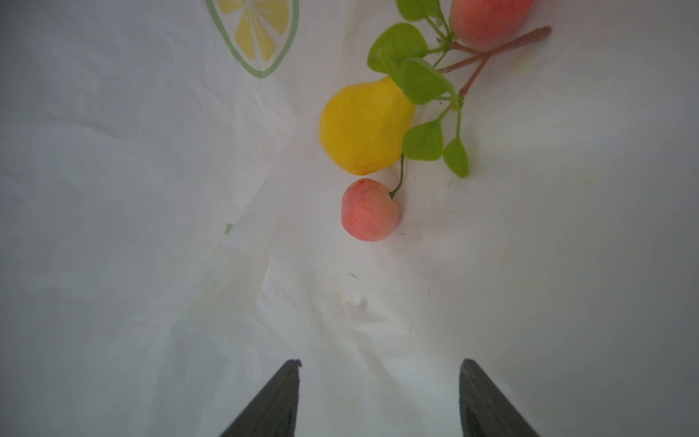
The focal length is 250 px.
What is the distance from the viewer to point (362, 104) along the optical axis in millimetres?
136

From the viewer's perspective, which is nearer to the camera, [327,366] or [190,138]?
[327,366]

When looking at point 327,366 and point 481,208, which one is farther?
point 327,366

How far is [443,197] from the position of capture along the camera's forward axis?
14.0 centimetres

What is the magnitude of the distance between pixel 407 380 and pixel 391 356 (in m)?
0.015

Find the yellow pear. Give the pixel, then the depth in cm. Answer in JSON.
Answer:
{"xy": [362, 128], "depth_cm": 14.0}

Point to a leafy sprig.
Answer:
(420,81)

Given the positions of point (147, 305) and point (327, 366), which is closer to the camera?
point (327, 366)

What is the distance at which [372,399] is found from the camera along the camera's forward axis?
16.6 cm

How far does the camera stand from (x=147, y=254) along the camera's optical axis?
13.86 inches

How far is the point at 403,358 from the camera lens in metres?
0.150

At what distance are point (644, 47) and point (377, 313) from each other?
0.556 feet

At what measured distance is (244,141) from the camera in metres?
0.335

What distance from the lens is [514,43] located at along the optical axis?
4.56 inches

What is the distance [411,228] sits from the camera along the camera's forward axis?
0.507ft

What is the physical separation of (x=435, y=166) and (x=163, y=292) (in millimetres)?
420

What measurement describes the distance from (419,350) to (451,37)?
168mm

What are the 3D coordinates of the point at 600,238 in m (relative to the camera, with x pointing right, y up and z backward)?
(0.092, -0.006, -0.092)

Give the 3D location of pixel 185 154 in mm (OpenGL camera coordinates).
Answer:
(-244, 88, -342)
